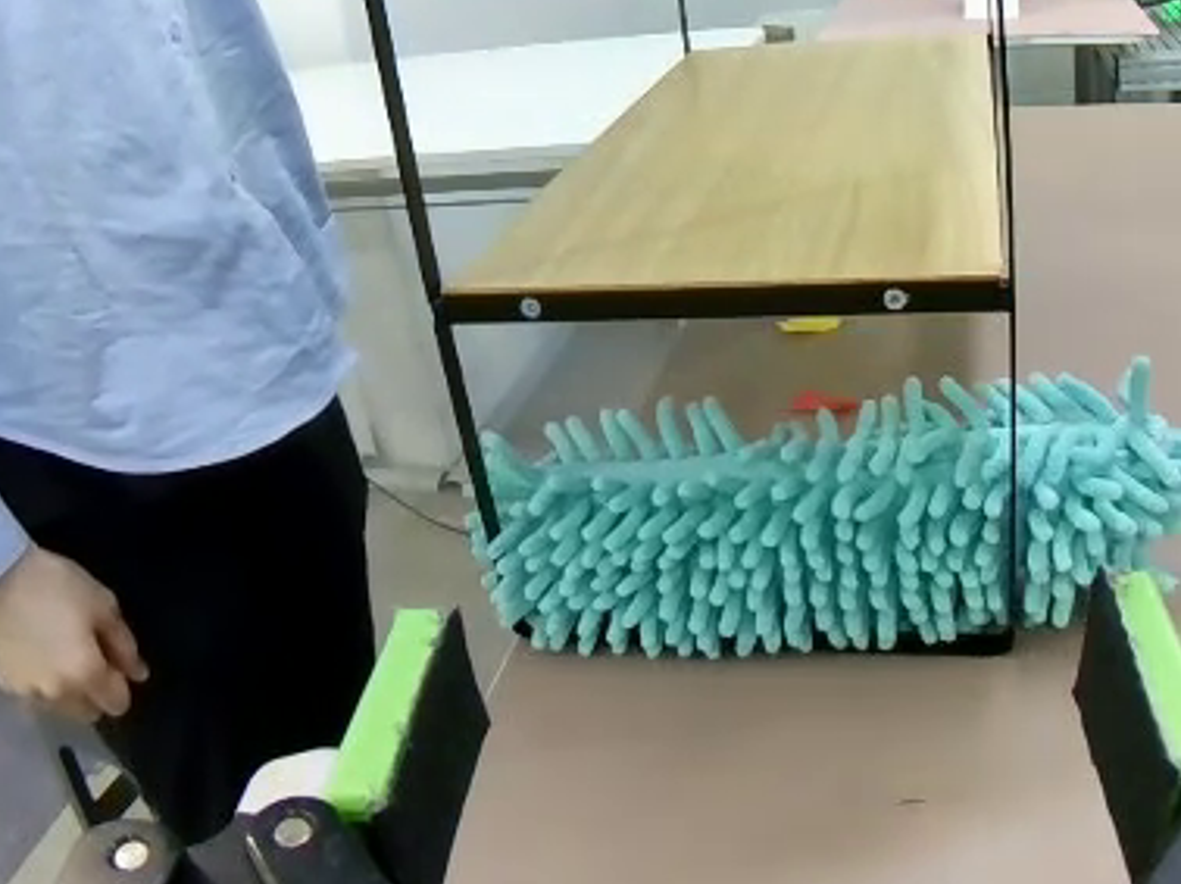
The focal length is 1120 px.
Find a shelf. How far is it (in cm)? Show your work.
Pixel: (751, 151)
Endpoints: (548, 186), (1000, 173)
Apparent size = √((1000 - 548)² + (186 - 173)²) = 452 px
True size ≈ 19.3 cm
Depth = focal length · true size / apparent size = 1120 · 19.3 / 452 = 47.8 cm
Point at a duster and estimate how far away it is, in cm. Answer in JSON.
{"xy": [829, 516], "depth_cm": 39.5}
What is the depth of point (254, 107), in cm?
70.8
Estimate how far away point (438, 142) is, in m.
1.281
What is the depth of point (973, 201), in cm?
41.3
